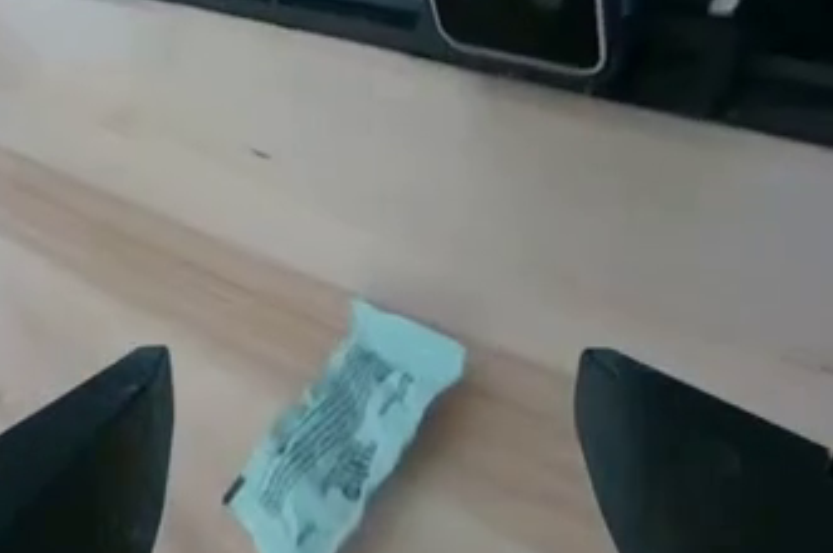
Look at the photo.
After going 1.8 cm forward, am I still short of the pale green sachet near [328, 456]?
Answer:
yes
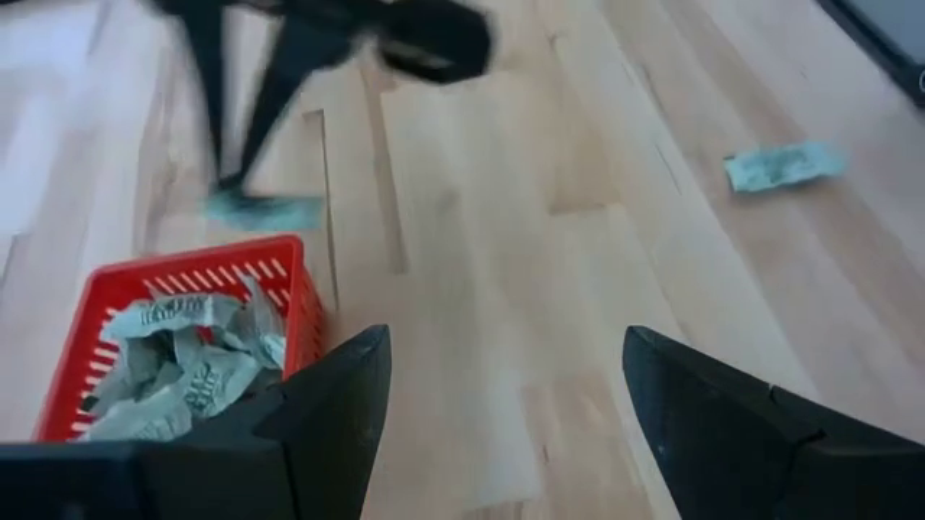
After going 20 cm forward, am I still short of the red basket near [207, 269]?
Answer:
no
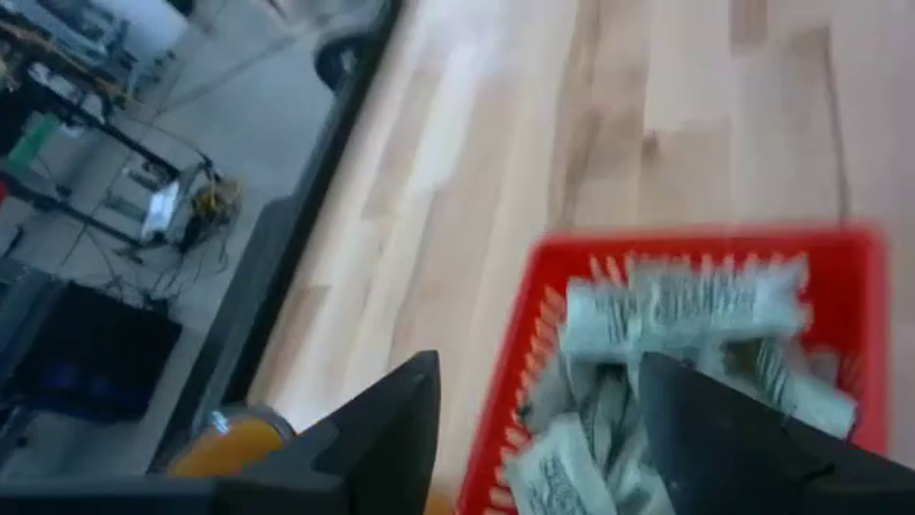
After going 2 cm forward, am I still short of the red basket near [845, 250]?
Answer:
yes
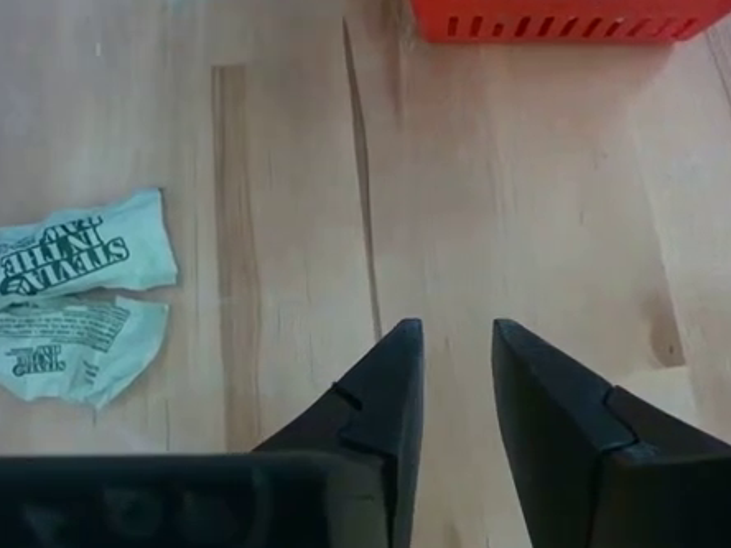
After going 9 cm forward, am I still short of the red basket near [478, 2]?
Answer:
no
